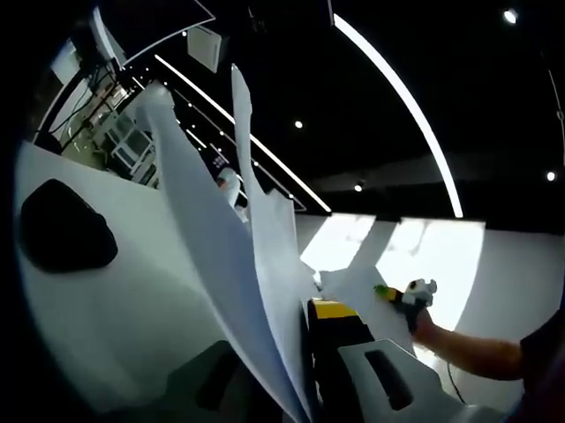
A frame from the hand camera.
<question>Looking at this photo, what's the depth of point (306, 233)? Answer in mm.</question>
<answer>5479mm</answer>
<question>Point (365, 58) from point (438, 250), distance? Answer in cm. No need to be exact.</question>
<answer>281cm</answer>
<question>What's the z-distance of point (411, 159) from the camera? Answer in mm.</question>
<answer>2272mm</answer>
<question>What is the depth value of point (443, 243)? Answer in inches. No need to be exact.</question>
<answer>88in</answer>
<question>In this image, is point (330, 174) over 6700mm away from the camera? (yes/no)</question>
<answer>no</answer>
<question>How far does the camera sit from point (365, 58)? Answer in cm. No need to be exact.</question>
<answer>145cm</answer>
